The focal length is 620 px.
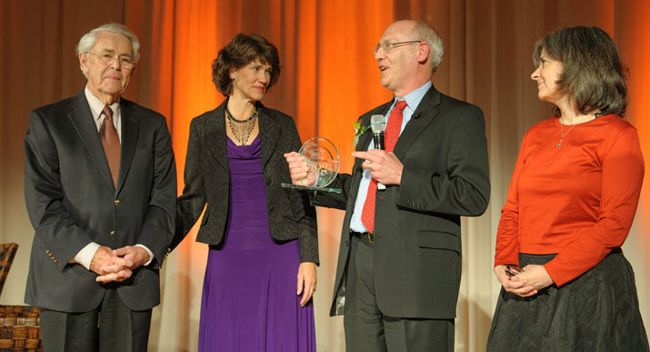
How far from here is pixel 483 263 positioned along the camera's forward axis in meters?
4.40

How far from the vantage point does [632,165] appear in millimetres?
2090

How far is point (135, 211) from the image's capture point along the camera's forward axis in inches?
99.9

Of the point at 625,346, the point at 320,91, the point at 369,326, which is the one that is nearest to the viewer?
the point at 625,346

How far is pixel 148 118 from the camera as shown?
2.71m

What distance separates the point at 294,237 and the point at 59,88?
324 centimetres

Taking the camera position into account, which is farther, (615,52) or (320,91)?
(320,91)

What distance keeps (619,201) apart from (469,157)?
54 centimetres

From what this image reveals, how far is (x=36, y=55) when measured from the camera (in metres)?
5.17

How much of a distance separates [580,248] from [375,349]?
0.86 m

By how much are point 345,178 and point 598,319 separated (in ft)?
3.97

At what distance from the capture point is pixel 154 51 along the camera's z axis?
5059 millimetres

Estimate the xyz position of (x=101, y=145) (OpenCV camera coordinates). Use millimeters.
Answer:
(-906, -121, 2525)

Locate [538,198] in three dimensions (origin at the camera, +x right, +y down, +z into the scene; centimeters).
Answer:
(77, 8, 226)

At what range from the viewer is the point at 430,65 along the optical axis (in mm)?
2664

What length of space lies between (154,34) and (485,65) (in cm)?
263

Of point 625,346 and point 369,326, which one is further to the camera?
point 369,326

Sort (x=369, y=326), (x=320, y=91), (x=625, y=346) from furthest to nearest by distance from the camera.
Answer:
(x=320, y=91)
(x=369, y=326)
(x=625, y=346)

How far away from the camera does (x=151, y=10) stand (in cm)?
509

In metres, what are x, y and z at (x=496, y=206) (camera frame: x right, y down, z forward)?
(1.22, 0.22, 4.42)

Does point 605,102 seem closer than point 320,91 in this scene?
Yes

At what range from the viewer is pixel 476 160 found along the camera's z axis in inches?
92.6

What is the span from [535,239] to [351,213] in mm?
721
